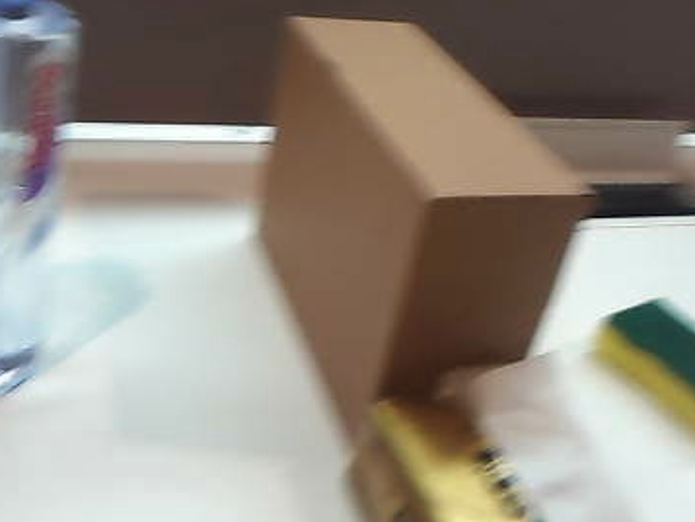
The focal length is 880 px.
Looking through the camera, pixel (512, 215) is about 42.2 centimetres away.
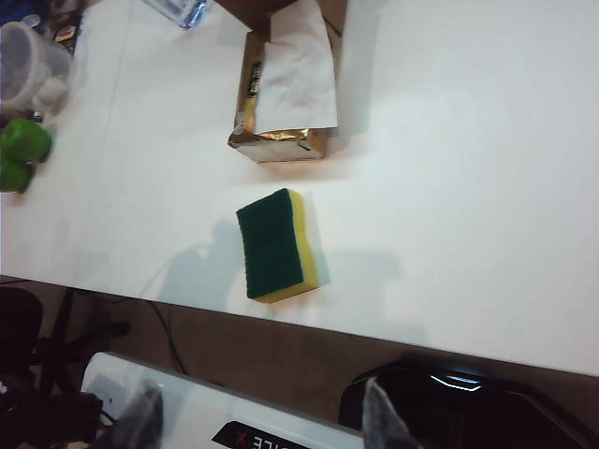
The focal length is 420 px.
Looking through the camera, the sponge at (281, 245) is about 42.9 centimetres away.
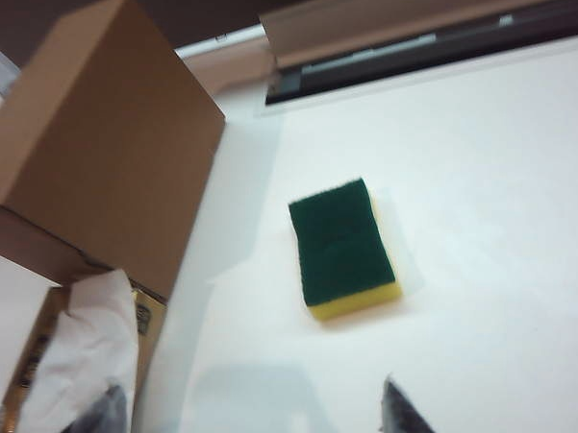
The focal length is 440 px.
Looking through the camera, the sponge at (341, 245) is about 34.4 centimetres away.
